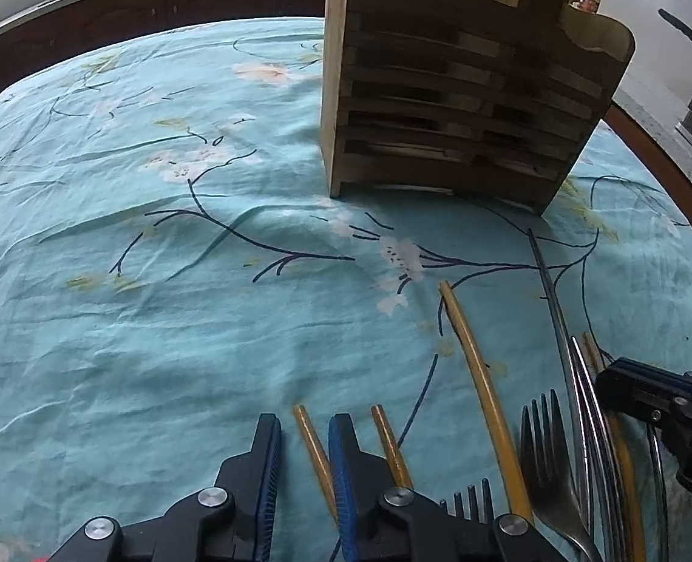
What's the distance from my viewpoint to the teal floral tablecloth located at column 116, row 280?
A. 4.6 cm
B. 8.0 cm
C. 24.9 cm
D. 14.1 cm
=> D. 14.1 cm
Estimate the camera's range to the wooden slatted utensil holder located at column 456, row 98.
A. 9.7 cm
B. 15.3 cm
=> B. 15.3 cm
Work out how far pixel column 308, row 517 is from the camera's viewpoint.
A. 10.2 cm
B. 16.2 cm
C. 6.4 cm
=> A. 10.2 cm
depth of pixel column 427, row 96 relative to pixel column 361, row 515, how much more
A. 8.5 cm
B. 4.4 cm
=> A. 8.5 cm
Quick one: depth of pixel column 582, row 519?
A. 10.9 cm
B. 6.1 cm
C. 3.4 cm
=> A. 10.9 cm
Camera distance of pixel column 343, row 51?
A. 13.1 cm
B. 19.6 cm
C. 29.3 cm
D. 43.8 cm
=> A. 13.1 cm
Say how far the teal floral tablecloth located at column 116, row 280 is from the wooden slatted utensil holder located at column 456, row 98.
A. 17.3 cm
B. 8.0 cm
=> A. 17.3 cm
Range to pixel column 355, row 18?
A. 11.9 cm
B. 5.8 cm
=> A. 11.9 cm
